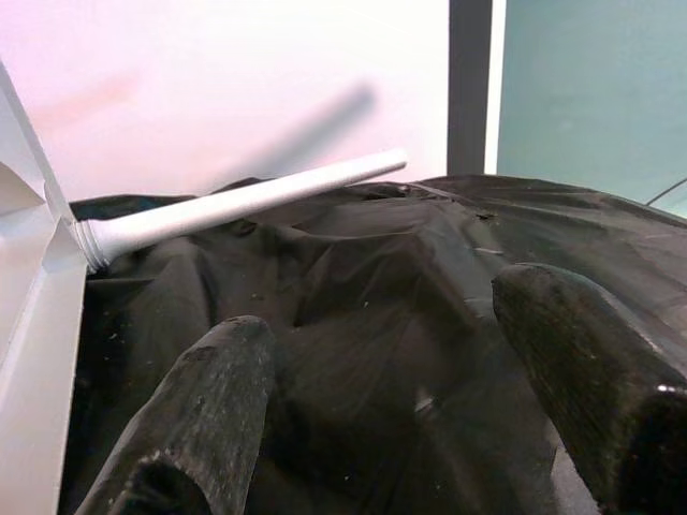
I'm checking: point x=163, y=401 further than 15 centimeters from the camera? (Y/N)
N.
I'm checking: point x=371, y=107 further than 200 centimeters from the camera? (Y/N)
N.
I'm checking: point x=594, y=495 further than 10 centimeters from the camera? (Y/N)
N.
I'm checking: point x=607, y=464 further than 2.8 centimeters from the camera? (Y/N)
Y.
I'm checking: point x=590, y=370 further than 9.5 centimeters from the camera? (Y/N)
N.
